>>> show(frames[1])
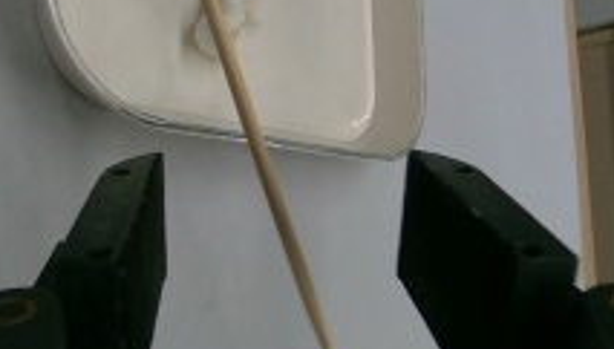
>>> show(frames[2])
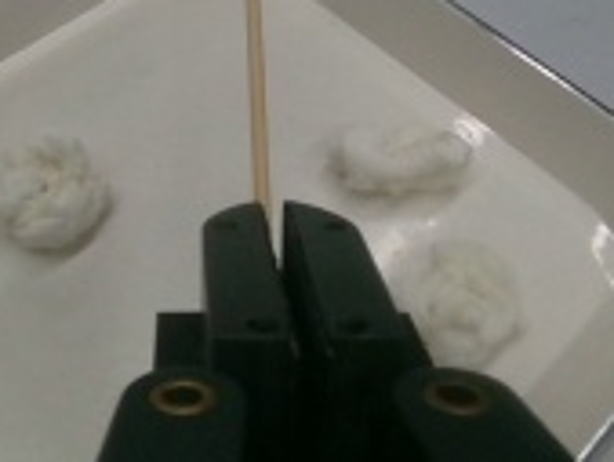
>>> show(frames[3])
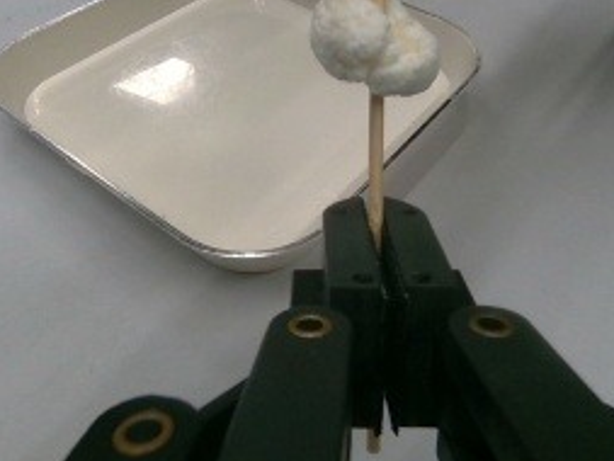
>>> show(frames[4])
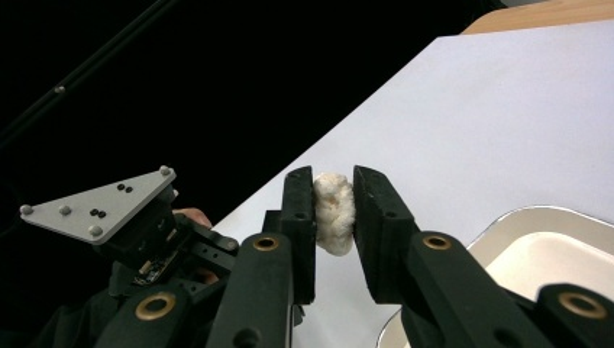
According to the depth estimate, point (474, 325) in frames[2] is 5.9 inches from the camera.
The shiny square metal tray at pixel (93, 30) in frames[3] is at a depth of 8.8 inches.
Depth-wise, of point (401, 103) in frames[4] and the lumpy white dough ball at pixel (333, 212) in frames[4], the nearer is the lumpy white dough ball at pixel (333, 212) in frames[4].
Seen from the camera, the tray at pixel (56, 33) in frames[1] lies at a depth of 4.7 inches.
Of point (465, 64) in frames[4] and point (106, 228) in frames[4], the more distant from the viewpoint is point (465, 64) in frames[4].
